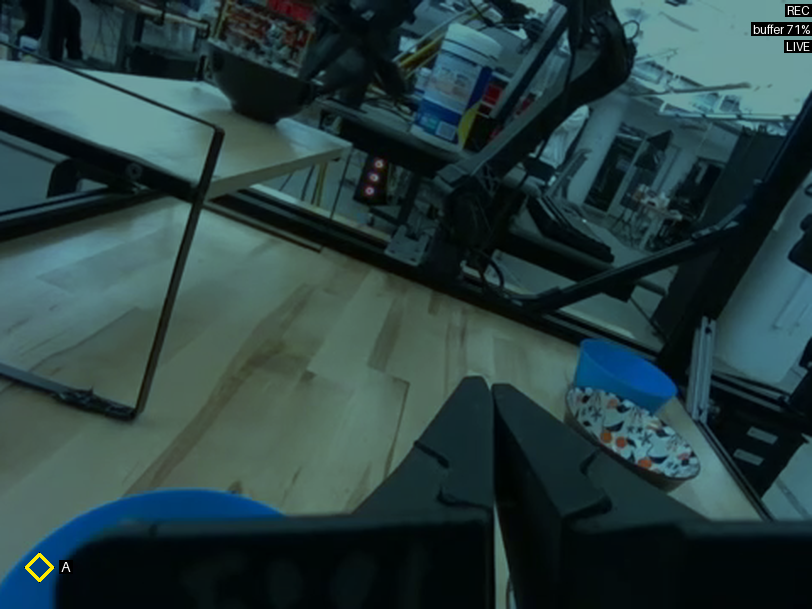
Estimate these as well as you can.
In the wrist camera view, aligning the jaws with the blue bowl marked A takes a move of 153 millimeters to the left and 95 millimeters down.
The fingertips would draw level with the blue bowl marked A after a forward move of 51 millimeters.
